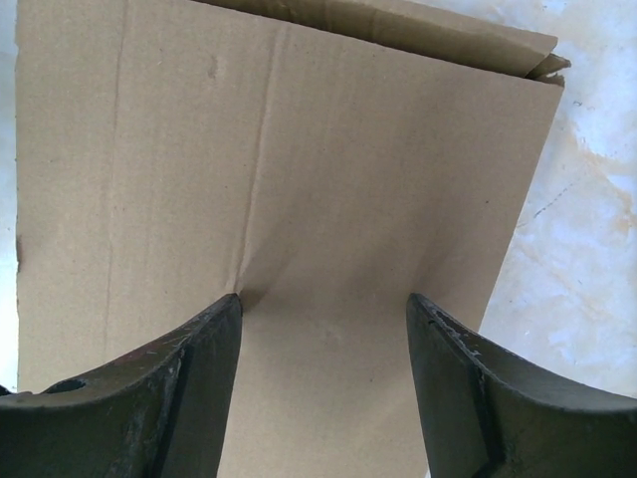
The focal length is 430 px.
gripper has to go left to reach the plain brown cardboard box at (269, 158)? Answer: yes
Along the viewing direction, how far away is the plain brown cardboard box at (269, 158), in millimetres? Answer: It's roughly 133 mm from the lens.
